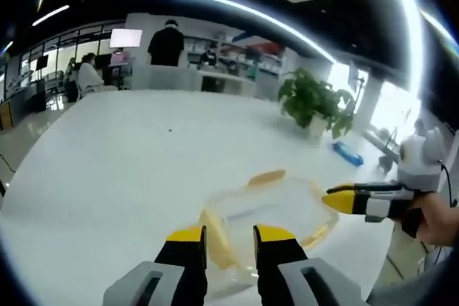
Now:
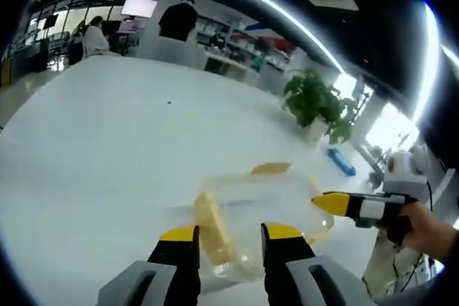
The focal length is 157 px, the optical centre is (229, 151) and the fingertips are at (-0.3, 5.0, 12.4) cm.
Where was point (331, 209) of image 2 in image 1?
[337, 206]
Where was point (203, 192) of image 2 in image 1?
[205, 209]
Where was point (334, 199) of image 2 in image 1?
[338, 198]
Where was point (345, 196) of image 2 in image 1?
[350, 194]
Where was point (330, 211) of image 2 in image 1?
[336, 208]
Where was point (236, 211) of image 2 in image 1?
[238, 222]
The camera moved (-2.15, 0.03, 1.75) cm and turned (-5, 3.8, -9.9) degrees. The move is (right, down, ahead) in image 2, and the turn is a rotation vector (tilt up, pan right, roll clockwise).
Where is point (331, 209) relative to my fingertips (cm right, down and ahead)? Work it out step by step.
Same point in image 1: (337, 206)
Lens distortion: too large to triangulate
Estimated depth ≈ 15.3 cm
Right of the camera ≈ 12.5 cm
Down from the camera ≈ 7.0 cm
Offset = (right, down, depth) - fingertips = (12.5, 7.0, 15.3) - (-0.3, 5.0, 12.4) = (12.8, 2.0, 2.9) cm
Would closing now pinch that exact spot? no
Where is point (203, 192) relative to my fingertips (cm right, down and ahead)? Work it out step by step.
Same point in image 1: (205, 209)
Lens distortion: too large to triangulate
Estimated depth ≈ 13.4 cm
Right of the camera = (x - centre x) · depth / focal length = (203 - 229) · 13.4 / 157 = -2.2 cm
Down from the camera = (y - centre y) · depth / focal length = (192 - 151) · 13.4 / 157 = 3.5 cm
Offset = (right, down, depth) - fingertips = (-2.2, 3.5, 13.4) - (-0.3, 5.0, 12.4) = (-1.9, -1.5, 1.0) cm
Would closing now pinch that exact spot? maybe
